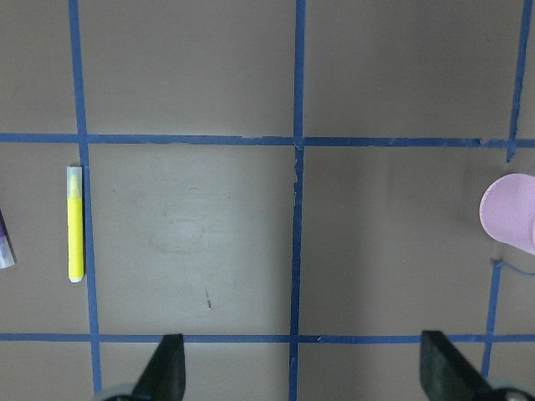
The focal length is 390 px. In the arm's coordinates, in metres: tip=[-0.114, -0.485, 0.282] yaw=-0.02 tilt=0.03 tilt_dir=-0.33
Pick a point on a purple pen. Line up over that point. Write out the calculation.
Purple pen: pixel (6, 258)
Going straight down, the gripper lands at: (276, 221)
Error right in the picture ≈ -0.312 m
Error up in the picture ≈ -0.035 m
Picture right, in the arm's axes = (cos(yaw), sin(yaw)) = (cos(-0.02), sin(-0.02)) = (1.000, -0.020)
Picture up, in the arm's axes = (-sin(yaw), cos(yaw)) = (0.020, 1.000)
Move = error right * picture right + error up * picture up = -0.312 * (1.000, -0.020) + (-0.035) * (0.020, 1.000) = (-0.313, -0.029) m
Goal = tip + move = (-0.114, -0.485) + (-0.313, -0.029) = (-0.427, -0.514) m
Distance to move = sqrt((-0.313)^2 + (-0.029)^2) = 0.314 m
Already lined up (within 0.02 m)? 0.314 >= 0.02, so no
